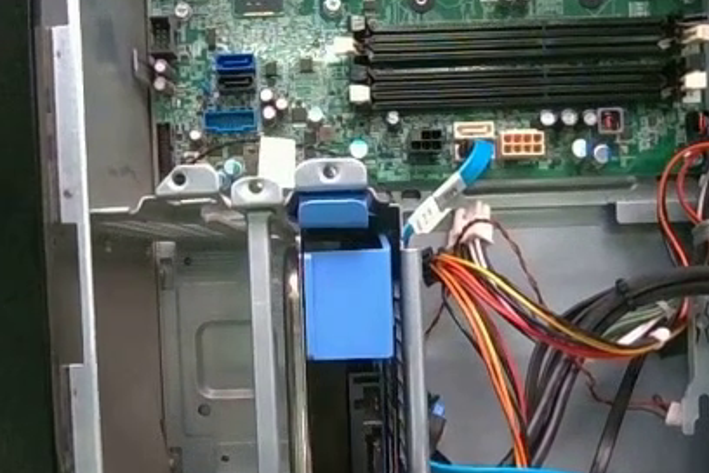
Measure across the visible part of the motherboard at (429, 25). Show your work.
Real size ≈ 23.6 cm
Opposite edges: (150, 25), (692, 25)
Size in pixels = 692 − 150 = 542 px
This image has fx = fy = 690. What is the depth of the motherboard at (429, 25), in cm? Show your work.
Depth = focal length × real size ÷ size in pixels = 690 × 23.6 ÷ 542 = 30.0 cm
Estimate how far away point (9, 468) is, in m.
0.15
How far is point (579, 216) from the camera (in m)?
0.32
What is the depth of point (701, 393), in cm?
27.0
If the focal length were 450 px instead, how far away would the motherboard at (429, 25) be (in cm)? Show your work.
Depth = focal length × real size ÷ size in pixels = 450 × 23.6 ÷ 542 = 19.6 cm
